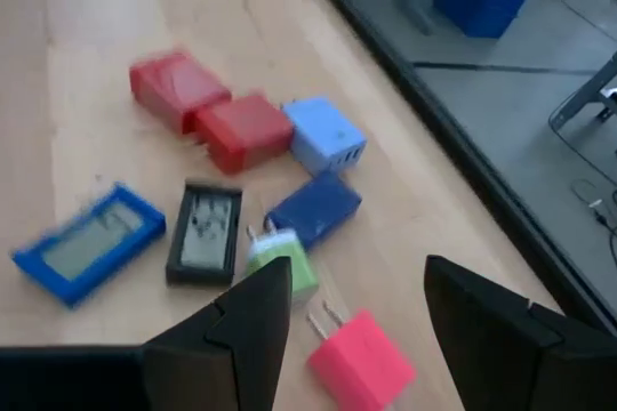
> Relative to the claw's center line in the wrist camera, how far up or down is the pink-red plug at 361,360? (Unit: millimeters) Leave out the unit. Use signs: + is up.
-67
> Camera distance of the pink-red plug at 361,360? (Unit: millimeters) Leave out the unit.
167
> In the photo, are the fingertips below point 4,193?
yes
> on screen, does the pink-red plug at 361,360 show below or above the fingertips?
below
